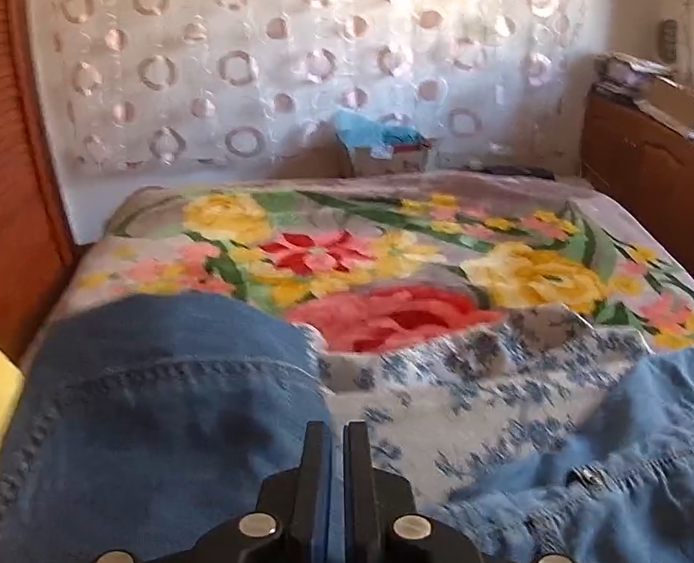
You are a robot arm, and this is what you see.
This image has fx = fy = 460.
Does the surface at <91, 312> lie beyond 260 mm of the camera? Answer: No
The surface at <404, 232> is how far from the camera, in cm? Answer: About 99.8 cm from the camera.
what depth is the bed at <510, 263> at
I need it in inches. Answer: 35.7 in.
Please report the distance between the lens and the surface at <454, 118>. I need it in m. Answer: That's 1.780 m.
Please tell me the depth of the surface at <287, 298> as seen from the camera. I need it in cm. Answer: Approximately 76.8 cm.
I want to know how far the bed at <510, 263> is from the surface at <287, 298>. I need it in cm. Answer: I get 45.8 cm.
